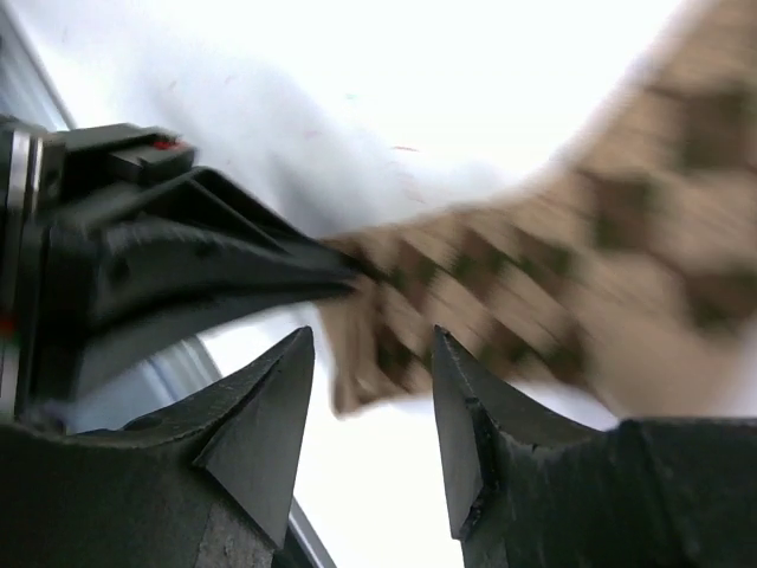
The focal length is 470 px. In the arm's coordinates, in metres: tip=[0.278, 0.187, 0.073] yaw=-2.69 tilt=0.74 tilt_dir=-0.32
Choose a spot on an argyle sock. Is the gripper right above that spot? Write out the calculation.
Argyle sock: pixel (532, 278)
Going straight down, the gripper lands at: (446, 287)
Gap right in the picture ≈ 0.033 m
Gap up in the picture ≈ 0.011 m
Picture right, in the arm's axes = (cos(yaw), sin(yaw)) = (cos(-2.69), sin(-2.69)) = (-0.900, -0.436)
Picture up, in the arm's axes = (-sin(yaw), cos(yaw)) = (0.436, -0.900)
Move = gap right × picture right + gap up × picture up = 0.033 × (-0.900, -0.436) + 0.011 × (0.436, -0.900) = (-0.025, -0.024) m
Goal = tip + move = (0.278, 0.187) + (-0.025, -0.024) = (0.253, 0.163) m
Length of the move = √((-0.025)² + (-0.024)²) = 0.035 m
Lined up (within 0.02 m)? 0.035 ≥ 0.02, so no
